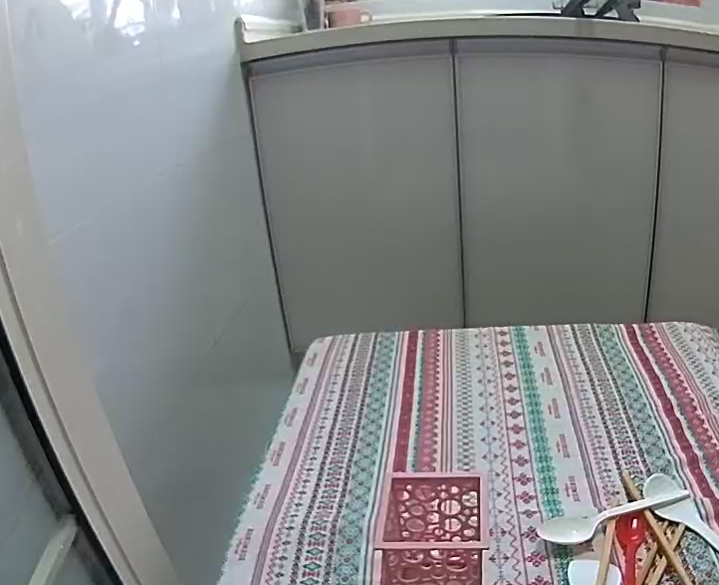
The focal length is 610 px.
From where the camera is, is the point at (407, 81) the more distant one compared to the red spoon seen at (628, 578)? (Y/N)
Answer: Y
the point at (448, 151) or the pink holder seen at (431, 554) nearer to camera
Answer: the pink holder seen at (431, 554)
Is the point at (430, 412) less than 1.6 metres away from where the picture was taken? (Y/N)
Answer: Y
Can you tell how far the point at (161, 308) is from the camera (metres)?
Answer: ~0.849 metres
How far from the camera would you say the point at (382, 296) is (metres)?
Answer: ~1.344 metres
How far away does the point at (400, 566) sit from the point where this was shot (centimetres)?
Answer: ~39.1 centimetres
